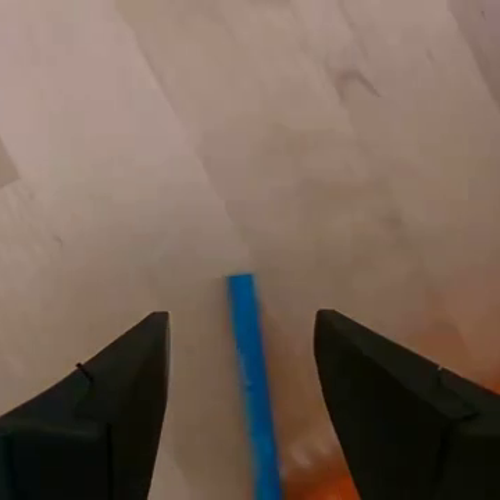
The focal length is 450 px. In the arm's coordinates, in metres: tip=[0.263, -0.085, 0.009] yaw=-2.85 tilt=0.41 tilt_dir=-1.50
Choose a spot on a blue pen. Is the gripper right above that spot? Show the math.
Blue pen: pixel (247, 389)
Where the gripper would land: (226, 317)
Error right in the image ~ 0.006 m
Error up in the image ~ -0.022 m
Image right, in the arm's axes = (cos(yaw), sin(yaw)) = (cos(-2.85), sin(-2.85)) = (-0.958, -0.287)
Image up, in the arm's axes = (-sin(yaw), cos(yaw)) = (0.287, -0.958)
Move = error right * image right + error up * image up = 0.006 * (-0.958, -0.287) + (-0.022) * (0.287, -0.958) = (-0.012, 0.019) m
Target = tip + move = (0.263, -0.085) + (-0.012, 0.019) = (0.251, -0.066) m
Distance to move = sqrt((-0.012)**2 + 0.019**2) = 0.022 m
Lined up (within 0.02 m)? 0.022 >= 0.02, so no
